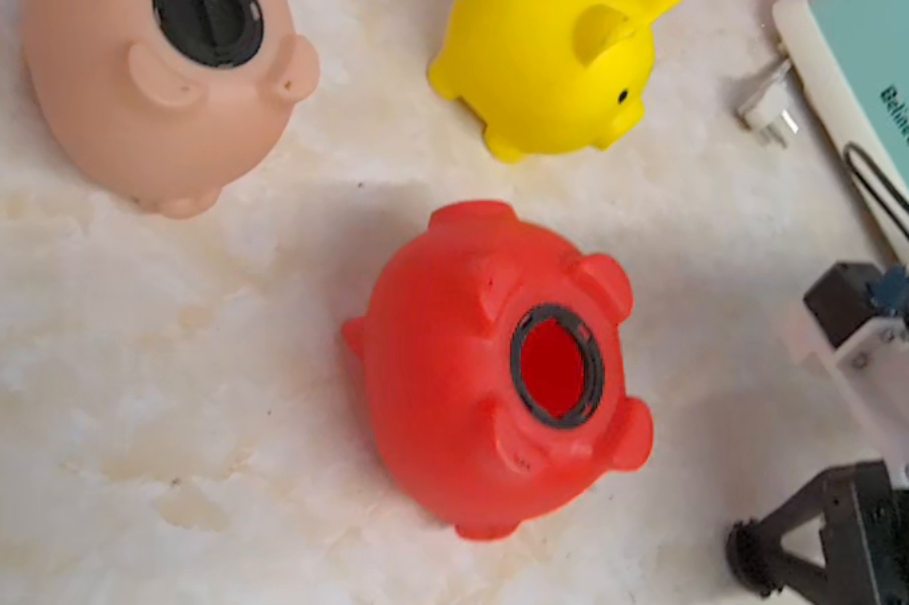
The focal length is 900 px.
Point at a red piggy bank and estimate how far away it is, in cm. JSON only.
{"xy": [482, 340], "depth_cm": 31.5}
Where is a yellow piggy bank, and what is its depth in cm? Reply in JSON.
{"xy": [545, 62], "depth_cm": 45.4}
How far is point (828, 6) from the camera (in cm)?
69.1
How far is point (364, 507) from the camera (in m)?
0.366
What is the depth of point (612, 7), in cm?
45.0
